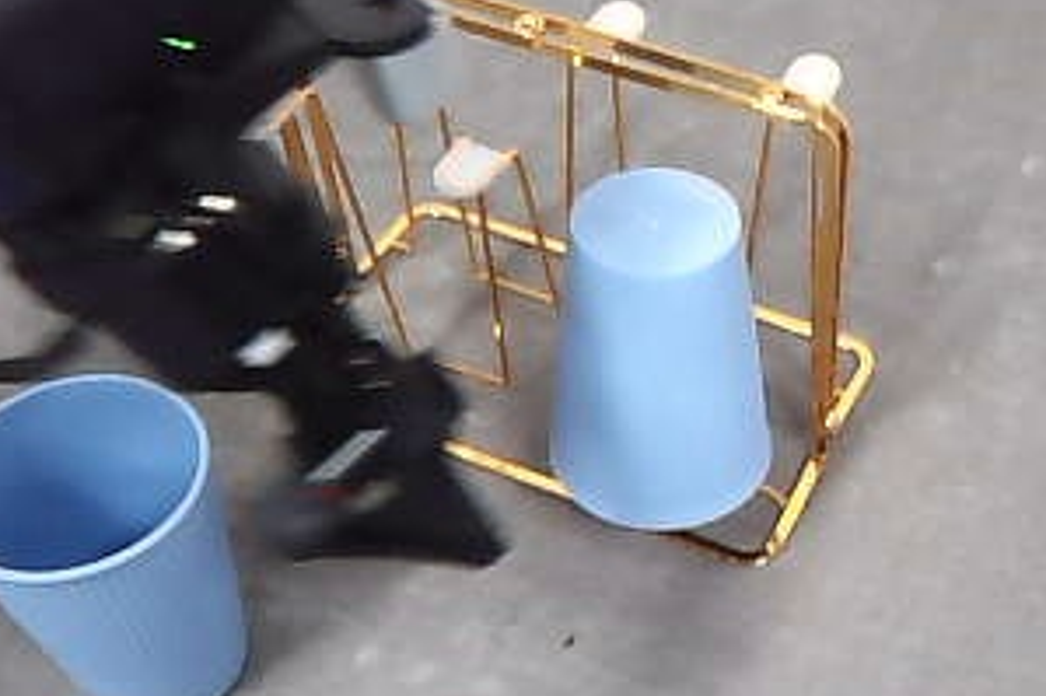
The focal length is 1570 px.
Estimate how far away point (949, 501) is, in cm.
62.0
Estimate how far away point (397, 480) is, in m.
0.426
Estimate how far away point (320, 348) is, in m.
0.399
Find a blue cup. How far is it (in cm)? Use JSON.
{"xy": [78, 498], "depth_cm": 54.0}
